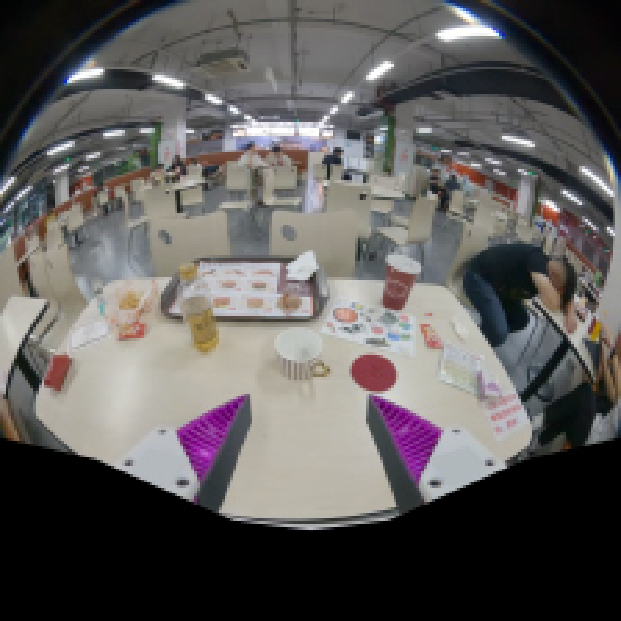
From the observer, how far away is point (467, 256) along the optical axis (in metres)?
1.296

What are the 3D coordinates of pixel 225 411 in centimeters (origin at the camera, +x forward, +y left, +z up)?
(11.5, 4.6, -5.5)

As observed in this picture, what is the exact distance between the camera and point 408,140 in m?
4.847

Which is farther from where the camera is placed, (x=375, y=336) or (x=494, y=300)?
(x=494, y=300)

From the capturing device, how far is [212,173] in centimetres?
581.1

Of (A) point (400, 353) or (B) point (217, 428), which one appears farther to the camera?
(A) point (400, 353)

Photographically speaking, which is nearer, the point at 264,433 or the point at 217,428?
the point at 217,428

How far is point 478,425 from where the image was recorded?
0.326m

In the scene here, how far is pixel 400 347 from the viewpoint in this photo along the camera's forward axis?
49.1 cm

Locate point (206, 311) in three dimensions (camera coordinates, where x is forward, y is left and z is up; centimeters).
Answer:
(39.7, 18.5, -0.5)

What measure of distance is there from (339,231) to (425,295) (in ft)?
1.366

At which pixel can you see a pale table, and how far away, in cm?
[278,444], 31.0 cm

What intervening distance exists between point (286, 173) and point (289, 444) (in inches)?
158.25

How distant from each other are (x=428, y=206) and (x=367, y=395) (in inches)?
73.77

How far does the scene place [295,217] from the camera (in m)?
0.845

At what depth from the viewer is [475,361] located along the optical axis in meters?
0.457

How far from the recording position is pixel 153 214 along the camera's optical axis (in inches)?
79.01

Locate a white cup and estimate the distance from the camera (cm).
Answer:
(300, 356), 41.7 cm

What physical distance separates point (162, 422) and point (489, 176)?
9353 millimetres
